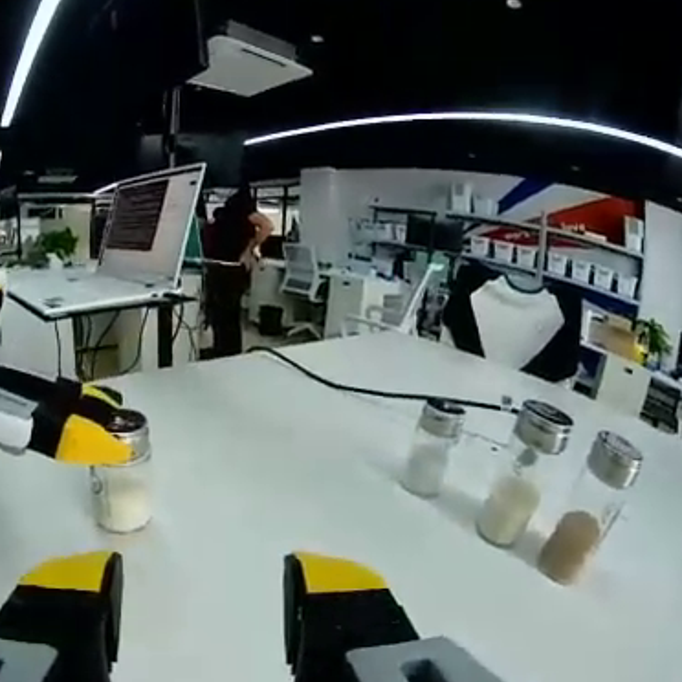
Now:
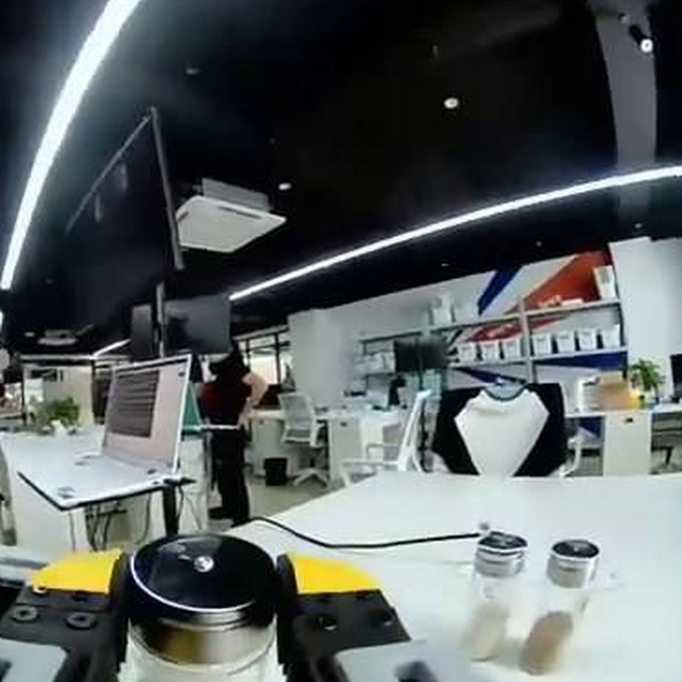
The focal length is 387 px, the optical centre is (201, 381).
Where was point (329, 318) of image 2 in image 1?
[343, 179]
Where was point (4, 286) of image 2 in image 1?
[5, 124]
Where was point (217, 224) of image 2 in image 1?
[238, 66]
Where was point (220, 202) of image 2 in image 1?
[245, 44]
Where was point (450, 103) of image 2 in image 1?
[512, 3]
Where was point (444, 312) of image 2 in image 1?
[464, 201]
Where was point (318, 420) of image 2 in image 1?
[320, 275]
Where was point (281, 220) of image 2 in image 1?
[307, 72]
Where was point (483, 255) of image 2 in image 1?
[514, 159]
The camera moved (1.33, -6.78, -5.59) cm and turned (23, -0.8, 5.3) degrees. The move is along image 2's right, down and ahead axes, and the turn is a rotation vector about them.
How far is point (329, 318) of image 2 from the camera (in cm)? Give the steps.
Match in image 1: (343, 179)
Lens distortion: too large to triangulate
Depth ≈ 598.5 cm
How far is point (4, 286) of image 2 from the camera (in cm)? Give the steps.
Match in image 1: (5, 124)
Lens distortion: too large to triangulate
Depth ≈ 474.9 cm
